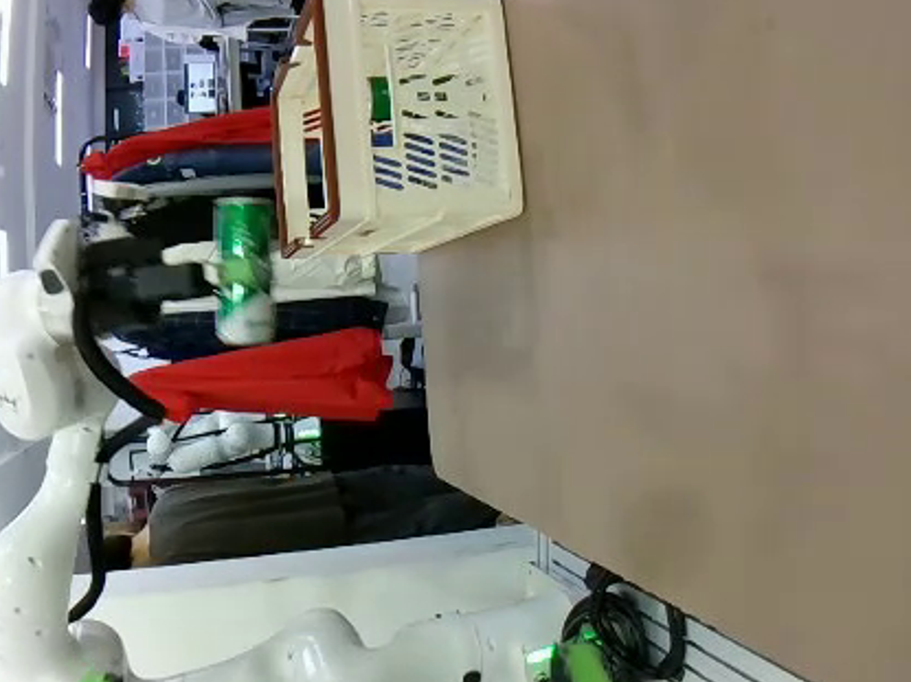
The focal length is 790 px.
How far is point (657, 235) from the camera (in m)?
0.569
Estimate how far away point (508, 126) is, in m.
0.773
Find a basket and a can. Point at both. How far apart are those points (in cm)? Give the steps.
Basket: at (394, 77), depth ≈ 74.0 cm
Can: at (242, 218), depth ≈ 69.6 cm
Gap across the image ≈ 21.4 cm
Depth gap = 74.0 - 69.6 = 4.4 cm
Distance = √(gap across the image² + depth gap²) = √(21.4² + 4.4²) = 21.8 cm
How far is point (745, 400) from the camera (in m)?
0.491
